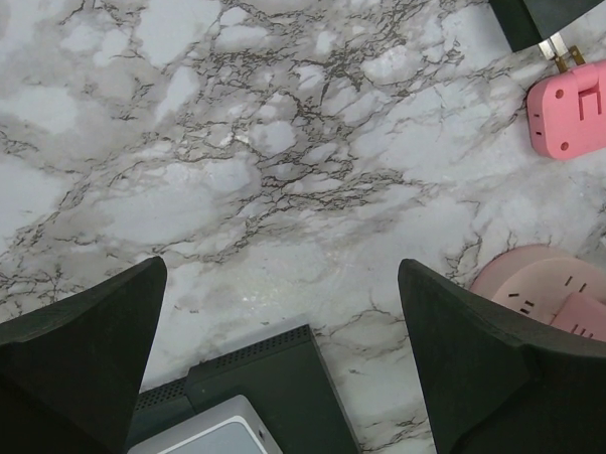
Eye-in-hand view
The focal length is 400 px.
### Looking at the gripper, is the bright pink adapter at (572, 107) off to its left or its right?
right

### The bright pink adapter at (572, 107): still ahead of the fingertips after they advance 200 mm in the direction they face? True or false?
false

